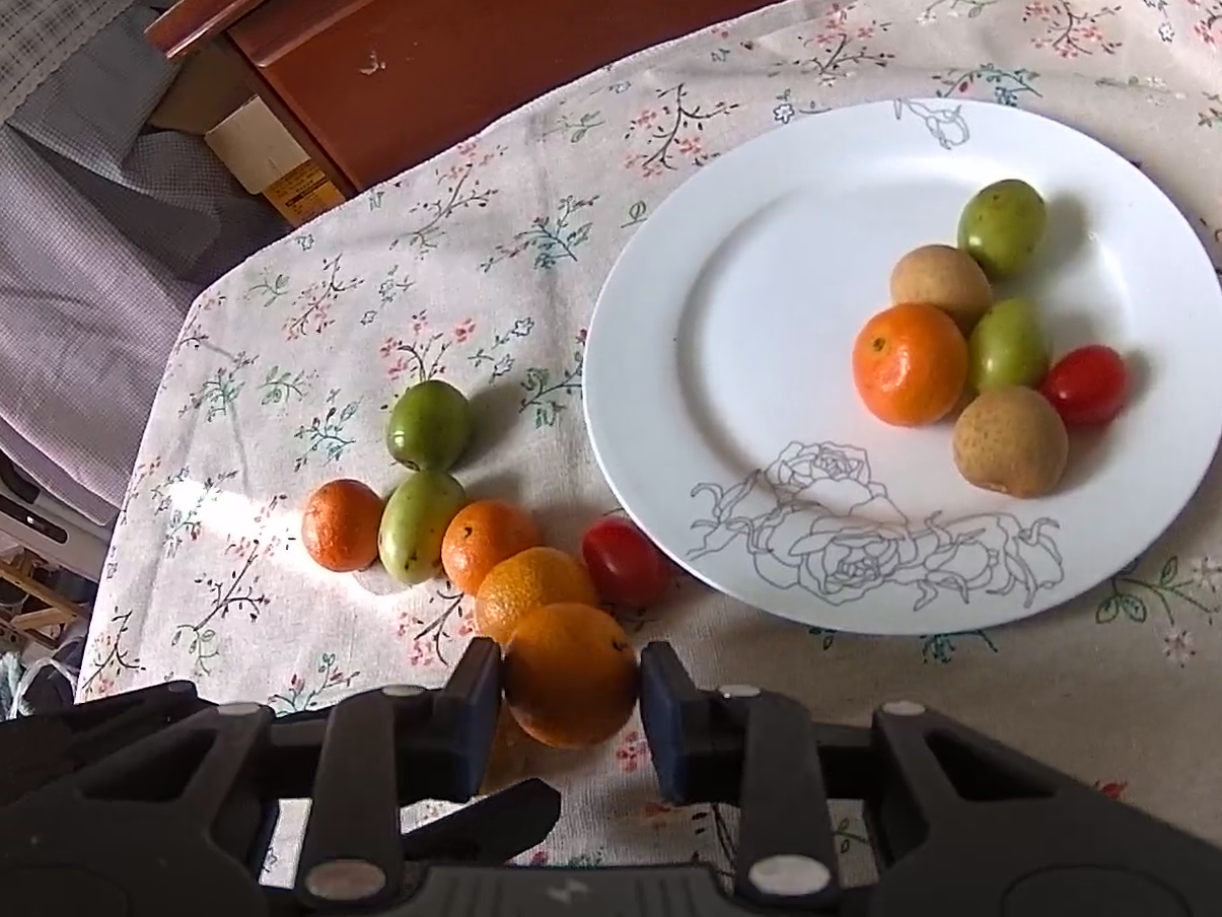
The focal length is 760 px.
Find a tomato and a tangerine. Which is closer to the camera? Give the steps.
Tomato: pixel (627, 562), depth ≈ 19.9 cm
Tangerine: pixel (572, 686), depth ≈ 13.7 cm
Comparison: 13.7 < 19.9
Answer: tangerine
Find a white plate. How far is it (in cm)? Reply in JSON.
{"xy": [728, 326], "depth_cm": 23.8}
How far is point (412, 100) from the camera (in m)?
0.374
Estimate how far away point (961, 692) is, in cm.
15.6
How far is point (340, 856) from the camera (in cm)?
6.0
